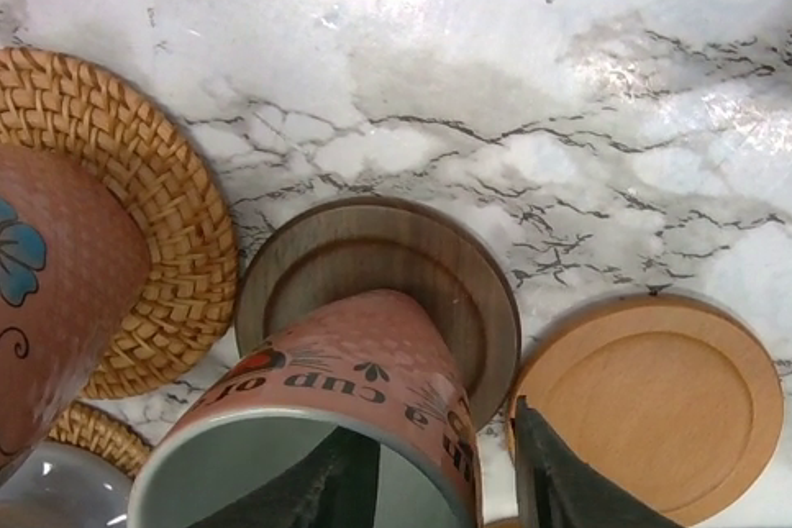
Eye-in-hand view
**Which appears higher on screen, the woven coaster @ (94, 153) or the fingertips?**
the woven coaster @ (94, 153)

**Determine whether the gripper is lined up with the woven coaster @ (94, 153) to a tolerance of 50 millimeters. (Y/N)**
N

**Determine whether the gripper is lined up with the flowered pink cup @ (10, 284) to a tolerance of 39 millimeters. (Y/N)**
N

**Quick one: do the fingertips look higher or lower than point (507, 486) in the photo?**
higher

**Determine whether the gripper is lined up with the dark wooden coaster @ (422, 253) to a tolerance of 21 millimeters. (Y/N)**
Y

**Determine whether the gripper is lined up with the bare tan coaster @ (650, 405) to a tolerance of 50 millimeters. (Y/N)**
N

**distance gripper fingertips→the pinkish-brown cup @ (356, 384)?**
3.3 centimeters

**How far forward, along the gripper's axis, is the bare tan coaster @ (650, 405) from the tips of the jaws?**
3.6 centimeters

